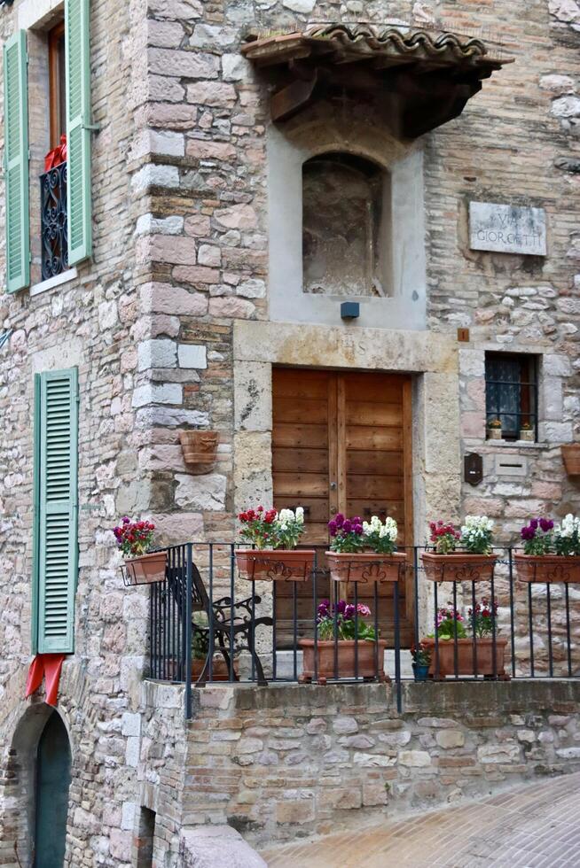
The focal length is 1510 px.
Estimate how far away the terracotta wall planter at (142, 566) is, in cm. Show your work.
Opposite edges: (124, 568), (166, 568)
Physical size ~ 28.2 cm
Apparent size = 166 - 124 = 42 px
Depth = focal length * physical size / apparent size = 1510 * 28.2 / 42 = 1013.9 cm
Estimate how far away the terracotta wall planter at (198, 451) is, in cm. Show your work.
Opposite edges: (198, 430), (198, 473)
Physical size ~ 30.5 cm
Apparent size = 473 - 430 = 43 px
Depth = focal length * physical size / apparent size = 1510 * 30.5 / 43 = 1071.0 cm
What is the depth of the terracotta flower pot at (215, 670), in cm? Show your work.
Opposite edges: (191, 668), (239, 667)
Physical size ~ 33.4 cm
Apparent size = sqrt((239 - 191)**2 + (668 - 667)**2) = 48 px
Depth = focal length * physical size / apparent size = 1510 * 33.4 / 48 = 1050.7 cm
